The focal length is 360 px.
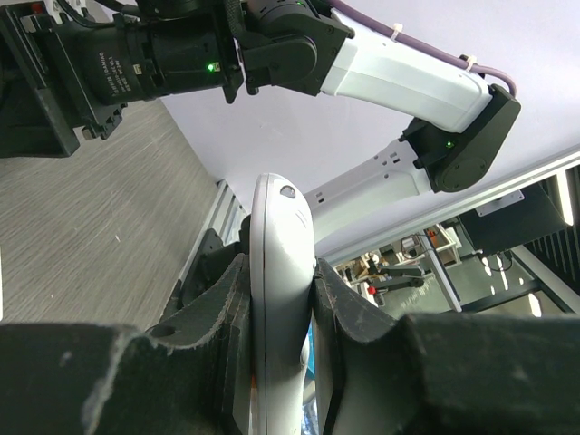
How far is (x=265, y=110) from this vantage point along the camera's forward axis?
717 millimetres

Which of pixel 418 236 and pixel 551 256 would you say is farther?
pixel 551 256

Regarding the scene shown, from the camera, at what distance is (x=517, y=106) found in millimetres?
343

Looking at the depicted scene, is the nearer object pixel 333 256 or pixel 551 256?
pixel 333 256

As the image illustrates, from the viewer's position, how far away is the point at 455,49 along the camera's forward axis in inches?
26.30

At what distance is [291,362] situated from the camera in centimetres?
10.5

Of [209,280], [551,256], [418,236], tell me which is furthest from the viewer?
[551,256]

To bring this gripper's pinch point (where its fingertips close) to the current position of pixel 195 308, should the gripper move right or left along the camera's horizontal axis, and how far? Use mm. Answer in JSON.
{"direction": "left", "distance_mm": 21}

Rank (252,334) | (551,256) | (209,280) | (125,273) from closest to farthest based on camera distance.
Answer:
(252,334), (125,273), (209,280), (551,256)

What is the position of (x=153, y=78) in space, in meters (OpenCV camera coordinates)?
(-0.103, -0.105, 0.264)

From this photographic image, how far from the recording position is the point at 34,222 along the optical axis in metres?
0.303

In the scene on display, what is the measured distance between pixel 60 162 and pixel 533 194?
0.994 m

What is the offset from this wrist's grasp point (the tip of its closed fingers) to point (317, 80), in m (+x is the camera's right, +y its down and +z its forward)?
(0.025, -0.131, 0.138)

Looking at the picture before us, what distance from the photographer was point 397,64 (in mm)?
305

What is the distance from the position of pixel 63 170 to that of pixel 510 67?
2.540 feet

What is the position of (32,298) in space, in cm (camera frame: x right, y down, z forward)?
(-20.0, 6.1, 27.2)

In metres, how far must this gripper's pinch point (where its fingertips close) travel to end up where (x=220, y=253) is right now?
0.384

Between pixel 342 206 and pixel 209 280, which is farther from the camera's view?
pixel 209 280

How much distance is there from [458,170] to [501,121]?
0.067 metres

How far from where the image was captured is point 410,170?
0.414 metres

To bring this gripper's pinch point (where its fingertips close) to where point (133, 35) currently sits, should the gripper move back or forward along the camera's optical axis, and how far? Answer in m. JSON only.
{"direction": "forward", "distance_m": 0.100}

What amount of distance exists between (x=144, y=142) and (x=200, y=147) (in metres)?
0.226

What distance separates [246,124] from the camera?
0.732 meters

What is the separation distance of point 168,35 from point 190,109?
0.481 metres

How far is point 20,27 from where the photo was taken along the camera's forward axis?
0.713 feet

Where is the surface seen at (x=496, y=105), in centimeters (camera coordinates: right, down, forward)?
(20.1, -11.1, 34.5)

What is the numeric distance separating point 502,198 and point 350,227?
41.6 centimetres
